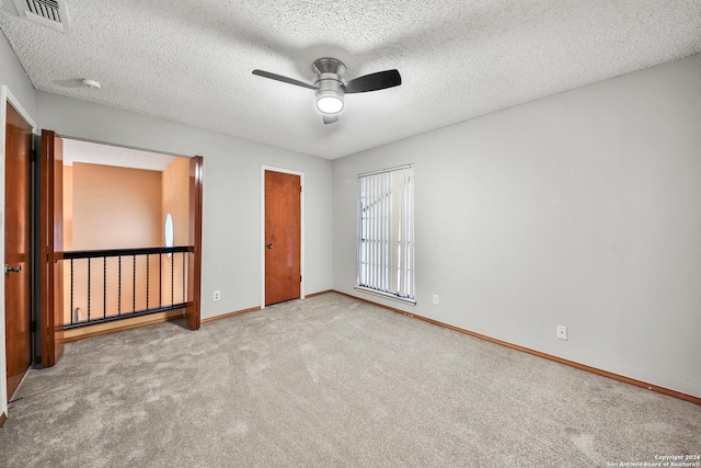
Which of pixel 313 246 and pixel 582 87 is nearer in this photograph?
pixel 582 87

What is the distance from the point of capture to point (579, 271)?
2402 mm

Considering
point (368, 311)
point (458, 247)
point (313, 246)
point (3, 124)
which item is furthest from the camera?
point (313, 246)

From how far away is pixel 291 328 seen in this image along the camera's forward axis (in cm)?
329

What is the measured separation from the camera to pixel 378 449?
1505 millimetres

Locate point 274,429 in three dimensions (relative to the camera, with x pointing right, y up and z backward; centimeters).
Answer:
(-47, -121, -166)

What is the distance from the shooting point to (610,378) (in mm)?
2225

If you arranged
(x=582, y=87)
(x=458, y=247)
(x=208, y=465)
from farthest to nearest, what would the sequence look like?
(x=458, y=247), (x=582, y=87), (x=208, y=465)

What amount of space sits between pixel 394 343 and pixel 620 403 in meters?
1.75

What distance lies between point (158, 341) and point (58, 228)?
1444 mm

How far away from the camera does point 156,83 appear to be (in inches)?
94.1

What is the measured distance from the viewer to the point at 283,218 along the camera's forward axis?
4367mm

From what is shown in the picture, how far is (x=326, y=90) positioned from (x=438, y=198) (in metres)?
2.01

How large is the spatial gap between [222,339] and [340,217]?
2.72m

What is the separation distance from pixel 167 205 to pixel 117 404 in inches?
191

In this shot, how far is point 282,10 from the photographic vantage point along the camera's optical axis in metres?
1.57

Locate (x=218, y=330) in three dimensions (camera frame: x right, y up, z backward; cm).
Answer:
(-160, -117, -322)

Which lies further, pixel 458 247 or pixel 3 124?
pixel 458 247

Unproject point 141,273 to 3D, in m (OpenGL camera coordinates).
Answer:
(-4.64, -0.88, -5.93)

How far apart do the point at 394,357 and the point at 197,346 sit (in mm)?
2038

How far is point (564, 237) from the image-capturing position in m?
2.48

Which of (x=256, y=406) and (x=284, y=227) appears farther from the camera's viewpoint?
(x=284, y=227)

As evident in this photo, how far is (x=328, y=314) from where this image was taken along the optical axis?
381cm
